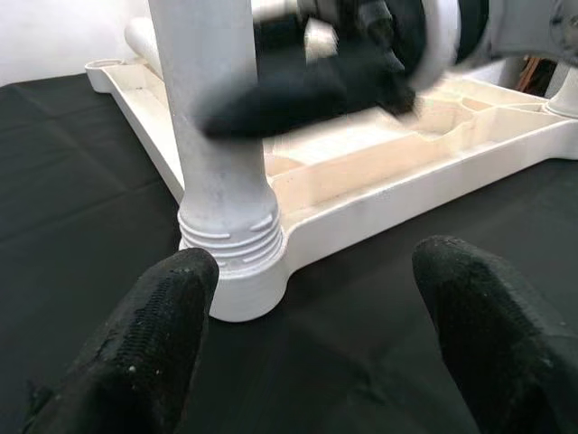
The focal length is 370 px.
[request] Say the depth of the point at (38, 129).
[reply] 0.419 m
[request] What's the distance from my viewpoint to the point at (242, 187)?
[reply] 0.164 m
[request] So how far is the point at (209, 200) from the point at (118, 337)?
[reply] 0.107 m
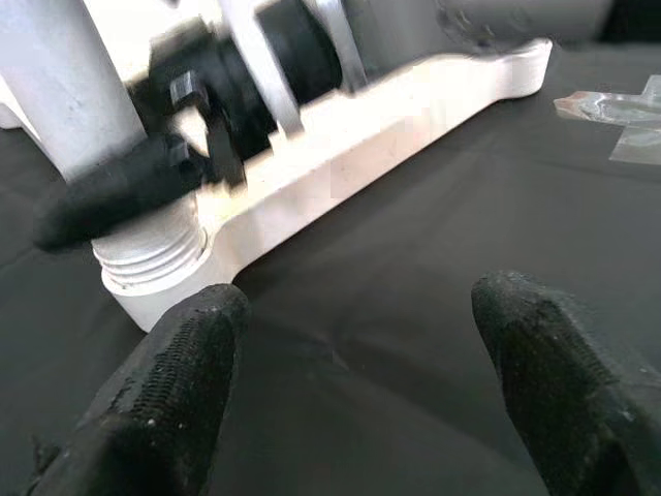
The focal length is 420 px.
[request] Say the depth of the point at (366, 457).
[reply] 0.175 m
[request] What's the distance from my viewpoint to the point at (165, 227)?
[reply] 0.195 m
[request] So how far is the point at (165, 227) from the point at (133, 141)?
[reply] 0.045 m
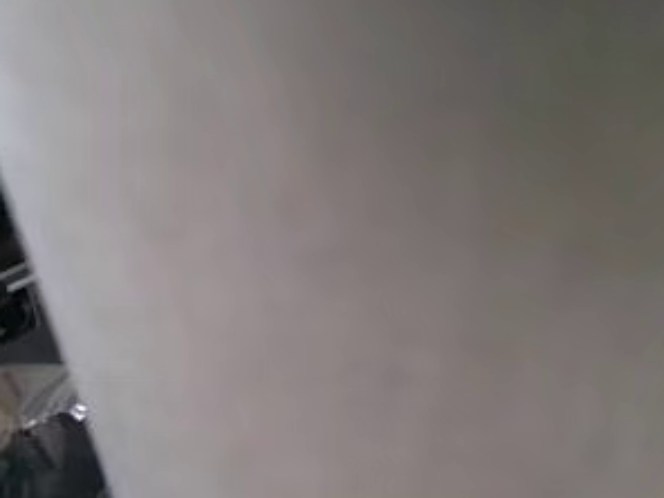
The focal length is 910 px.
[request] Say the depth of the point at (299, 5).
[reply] 0.040 m
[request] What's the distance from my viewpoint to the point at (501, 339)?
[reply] 0.046 m
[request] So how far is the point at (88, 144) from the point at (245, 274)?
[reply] 0.010 m
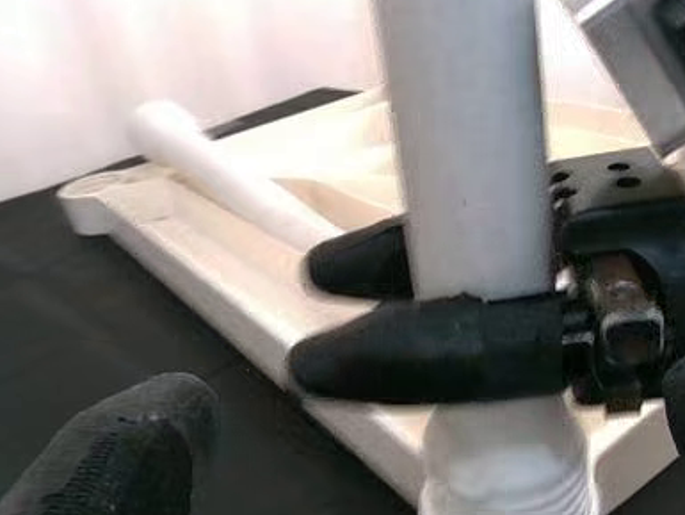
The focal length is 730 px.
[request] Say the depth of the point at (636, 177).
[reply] 0.179 m
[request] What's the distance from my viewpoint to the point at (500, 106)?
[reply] 0.151 m
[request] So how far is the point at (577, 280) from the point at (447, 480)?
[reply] 0.079 m
